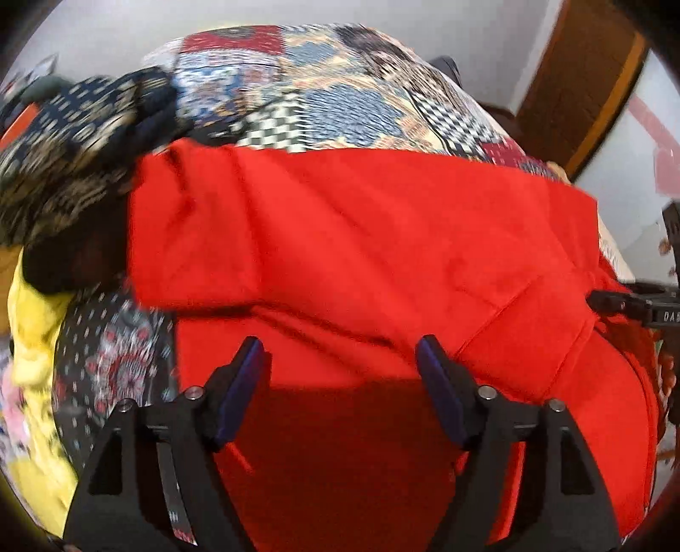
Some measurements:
the spot at pixel (309, 125) camera distance ... 0.260m
the spot at pixel (480, 182) camera distance ... 0.213m
the large red garment at (361, 234) camera distance ... 0.165m
the spot at pixel (236, 165) camera distance ... 0.159m
